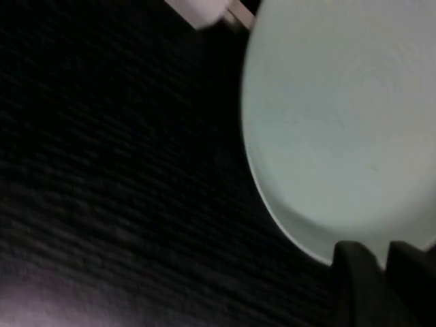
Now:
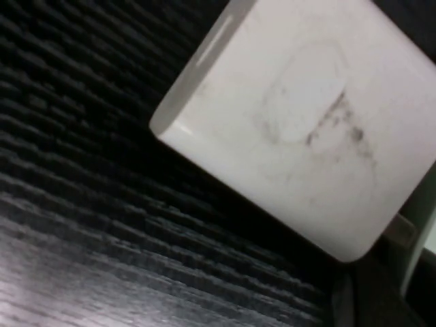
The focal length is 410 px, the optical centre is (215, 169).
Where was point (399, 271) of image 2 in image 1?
on the gripper
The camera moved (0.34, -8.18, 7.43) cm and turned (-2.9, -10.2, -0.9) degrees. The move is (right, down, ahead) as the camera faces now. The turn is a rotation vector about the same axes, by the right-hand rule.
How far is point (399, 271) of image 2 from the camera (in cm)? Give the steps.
Match in image 1: it moves with the camera, so can't triangulate
Estimated depth ≈ 10.2 cm
